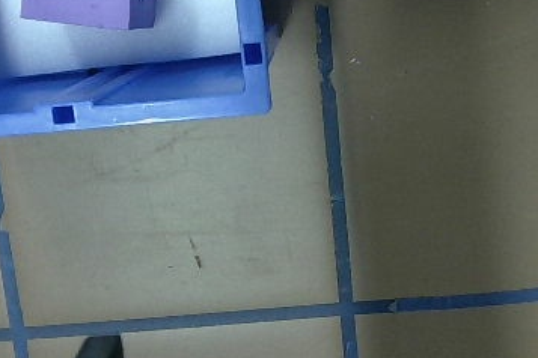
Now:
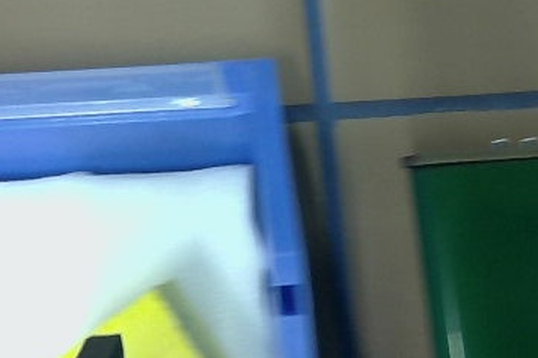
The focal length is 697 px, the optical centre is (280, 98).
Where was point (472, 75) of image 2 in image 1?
out of view
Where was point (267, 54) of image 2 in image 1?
out of view
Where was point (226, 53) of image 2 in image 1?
out of view
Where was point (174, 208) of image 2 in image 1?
out of view
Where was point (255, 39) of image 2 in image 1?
out of view
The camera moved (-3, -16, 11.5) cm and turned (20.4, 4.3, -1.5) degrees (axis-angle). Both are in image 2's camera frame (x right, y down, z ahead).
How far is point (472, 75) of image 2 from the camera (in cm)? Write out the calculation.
In image 1: out of view, so can't triangulate
Depth ≈ 39.3 cm
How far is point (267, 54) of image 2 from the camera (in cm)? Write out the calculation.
In image 1: out of view, so can't triangulate
Depth ≈ 39.3 cm
